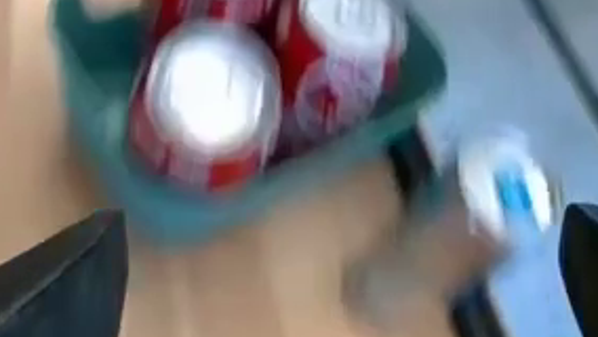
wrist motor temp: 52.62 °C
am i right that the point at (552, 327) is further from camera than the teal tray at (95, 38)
yes
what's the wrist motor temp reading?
52.62 °C
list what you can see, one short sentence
Red and silver cans, a teal container, a tan surface, a blurry white and blue object, and dark gripper fingers.
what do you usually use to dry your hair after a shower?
A towel or hair dryer
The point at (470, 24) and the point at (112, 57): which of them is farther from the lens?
point at (470, 24)
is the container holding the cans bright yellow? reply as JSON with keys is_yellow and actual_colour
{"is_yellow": false, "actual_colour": "teal green"}
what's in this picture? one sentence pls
A blurry wrist-camera view of red cans with silver tops in a teal container on a light wood-coloured surface, with gripper fingers at the edges.
